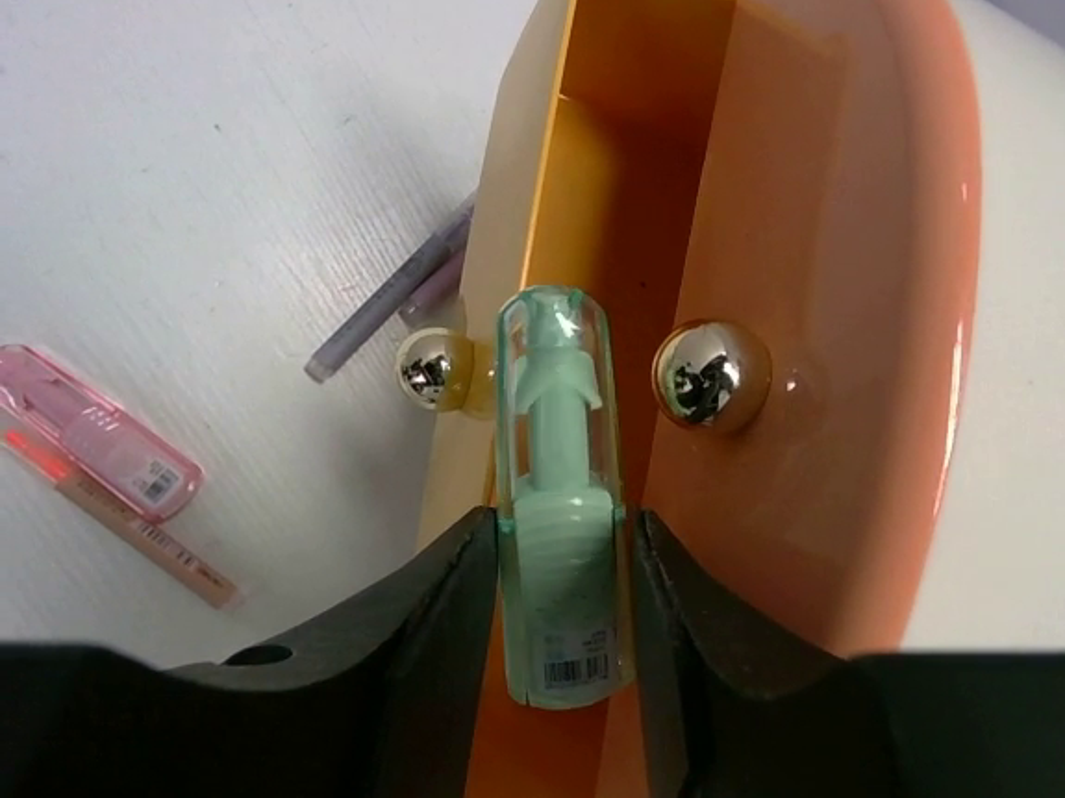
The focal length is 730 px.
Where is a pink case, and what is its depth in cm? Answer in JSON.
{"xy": [113, 447], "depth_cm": 27.6}
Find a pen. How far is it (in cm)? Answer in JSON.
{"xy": [451, 237], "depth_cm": 32.7}
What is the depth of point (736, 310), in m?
0.148
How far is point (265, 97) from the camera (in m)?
0.304
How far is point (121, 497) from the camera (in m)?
0.280
